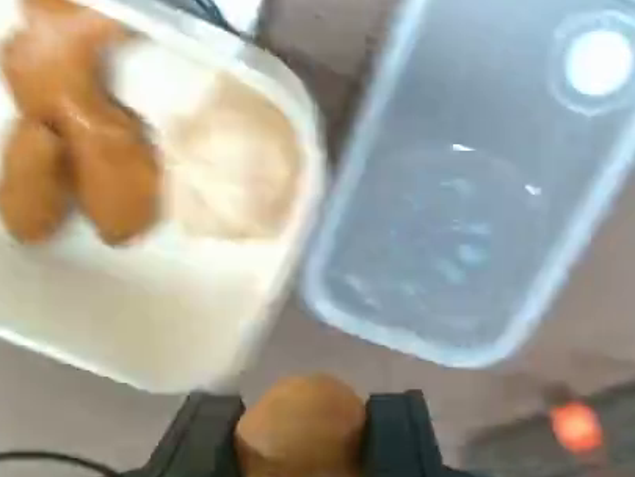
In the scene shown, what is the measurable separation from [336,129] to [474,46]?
66 millimetres

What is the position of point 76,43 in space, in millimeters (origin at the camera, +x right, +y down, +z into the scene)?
(-79, -64, 200)

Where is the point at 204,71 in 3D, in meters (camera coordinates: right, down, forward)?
(-0.039, -0.058, 0.212)

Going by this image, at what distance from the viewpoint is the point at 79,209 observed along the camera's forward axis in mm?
240

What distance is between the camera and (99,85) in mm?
211

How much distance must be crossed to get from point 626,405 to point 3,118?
32.0 cm

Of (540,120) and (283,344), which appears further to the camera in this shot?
(283,344)

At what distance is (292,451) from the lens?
0.120 metres

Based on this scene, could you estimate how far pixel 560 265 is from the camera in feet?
0.902

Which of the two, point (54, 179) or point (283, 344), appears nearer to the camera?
point (54, 179)

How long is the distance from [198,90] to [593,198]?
0.172m

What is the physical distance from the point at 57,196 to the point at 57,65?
0.051 metres

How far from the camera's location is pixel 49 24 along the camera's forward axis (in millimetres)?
198

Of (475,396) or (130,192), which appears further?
(475,396)

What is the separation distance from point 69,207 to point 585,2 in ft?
0.700

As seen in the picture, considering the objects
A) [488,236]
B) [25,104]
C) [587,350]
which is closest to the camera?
[25,104]

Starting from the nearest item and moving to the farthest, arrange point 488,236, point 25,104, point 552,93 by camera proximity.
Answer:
point 25,104 < point 552,93 < point 488,236

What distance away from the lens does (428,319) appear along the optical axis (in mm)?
297

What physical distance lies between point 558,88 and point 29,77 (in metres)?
0.198

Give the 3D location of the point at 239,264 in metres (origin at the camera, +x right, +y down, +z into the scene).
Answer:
(-0.031, 0.010, 0.245)

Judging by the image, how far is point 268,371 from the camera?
12.74 inches

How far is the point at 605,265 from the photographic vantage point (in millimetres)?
275

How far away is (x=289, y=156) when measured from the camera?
0.614 feet
